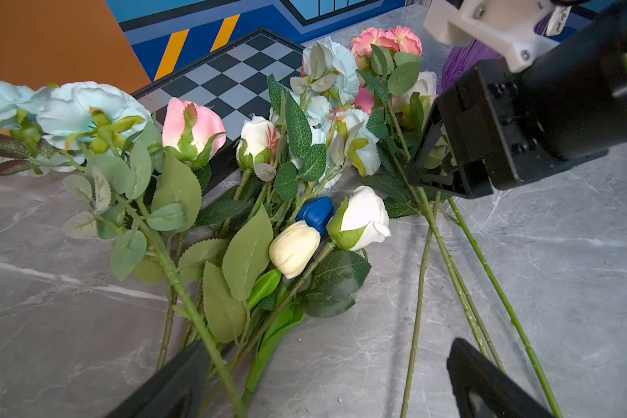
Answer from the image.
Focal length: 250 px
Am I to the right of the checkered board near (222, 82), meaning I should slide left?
yes
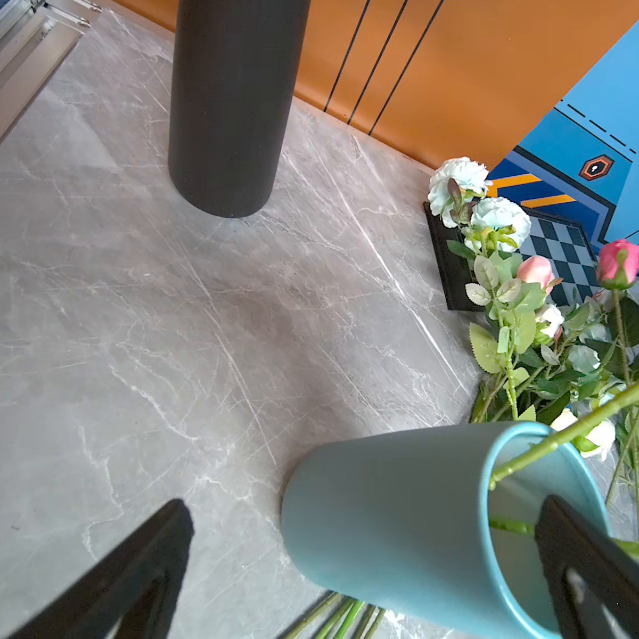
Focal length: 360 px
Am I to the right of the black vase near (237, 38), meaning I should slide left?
yes
